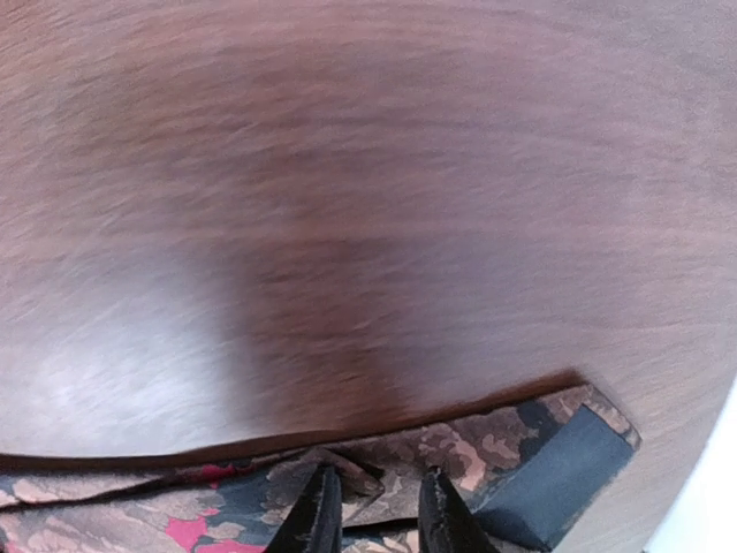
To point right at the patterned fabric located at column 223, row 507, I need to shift 0.04 m to the left and 0.00 m down.
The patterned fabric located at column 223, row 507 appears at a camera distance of 0.09 m.
